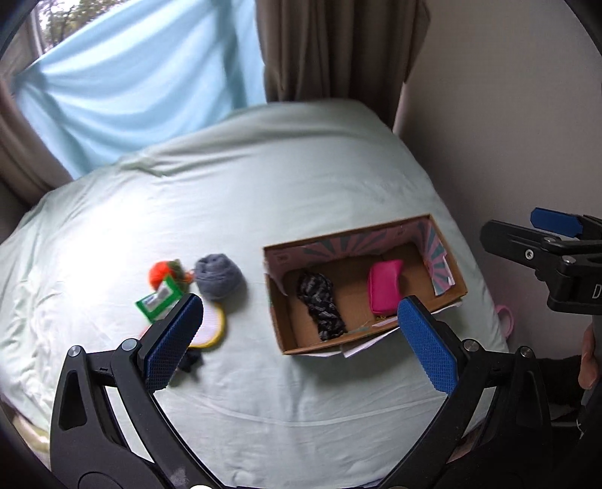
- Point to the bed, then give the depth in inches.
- x=301, y=181, 23.0 in
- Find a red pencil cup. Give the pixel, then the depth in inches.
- can't see any red pencil cup
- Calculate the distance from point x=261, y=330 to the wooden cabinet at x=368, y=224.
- wooden cabinet not found
